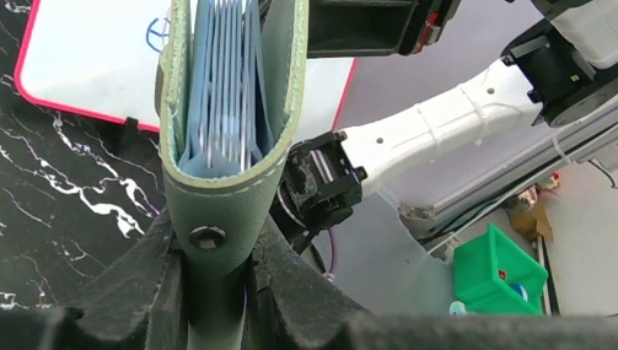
Q1. Work out whether the spot at (x=166, y=256) or the spot at (x=519, y=238) is the more distant one.
A1. The spot at (x=519, y=238) is the more distant one.

Q2. What distance is the spot at (x=500, y=343) from the camera at?
A2. 3.5 cm from the camera.

Q3. Is the spot at (x=424, y=117) nearer the camera than the spot at (x=172, y=263) is? (Y/N)
A3. N

Q4. Is it the spot at (x=531, y=270) or the spot at (x=183, y=101) that's closer to the camera?
A4. The spot at (x=183, y=101) is in front.

Q5. What's the length of the vector from the spot at (x=166, y=256) to the spot at (x=424, y=117)?
A5. Best guess: 48.6 cm.

